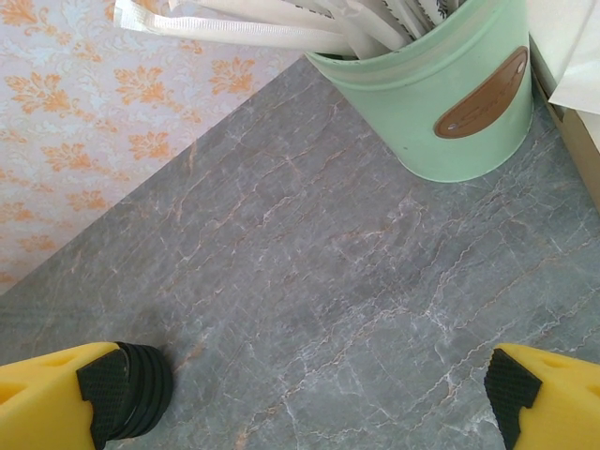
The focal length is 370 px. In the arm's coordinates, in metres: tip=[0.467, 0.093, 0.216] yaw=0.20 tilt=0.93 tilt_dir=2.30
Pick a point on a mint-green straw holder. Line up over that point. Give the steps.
Mint-green straw holder: at (450, 94)
Going straight down, the gripper lands at: (467, 345)
Offset right in the image ~ 0.030 m (measured in the arm's xy plane; from this camera angle, the point appears left of the landing spot)
Offset up in the image ~ 0.118 m
Image right, in the arm's axes = (cos(yaw), sin(yaw)) = (cos(0.20), sin(0.20)) = (0.980, 0.199)
Image up, in the arm's axes = (-sin(yaw), cos(yaw)) = (-0.199, 0.980)
Move = offset right * image right + offset up * image up = 0.030 * (0.980, 0.199) + 0.118 * (-0.199, 0.980) = (0.006, 0.122) m
Goal = tip + move = (0.467, 0.093) + (0.006, 0.122) = (0.473, 0.215) m
Distance to move = sqrt(0.006**2 + 0.122**2) = 0.122 m
Already lined up (within 0.02 m)? 0.122 >= 0.02, so no
